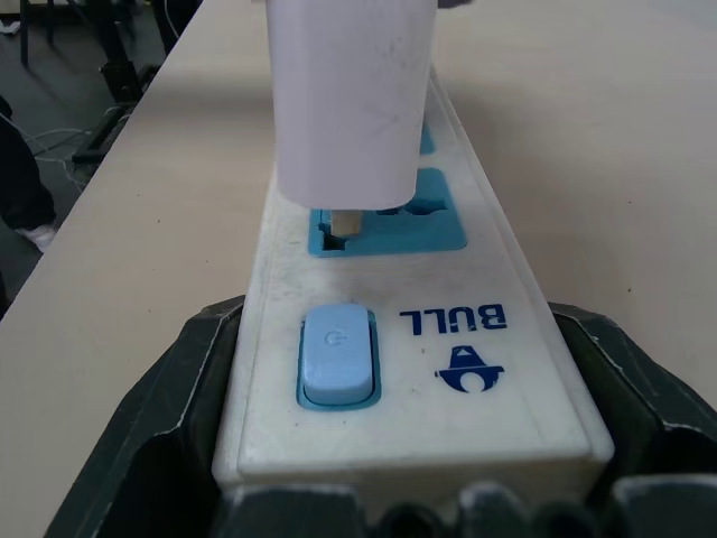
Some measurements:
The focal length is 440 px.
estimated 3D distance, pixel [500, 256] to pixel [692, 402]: 38 mm
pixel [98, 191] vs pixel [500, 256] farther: pixel [98, 191]
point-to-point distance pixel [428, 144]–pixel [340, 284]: 62 mm
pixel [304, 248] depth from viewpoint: 90 mm
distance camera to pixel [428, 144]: 124 mm
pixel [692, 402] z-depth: 61 mm
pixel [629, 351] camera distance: 70 mm
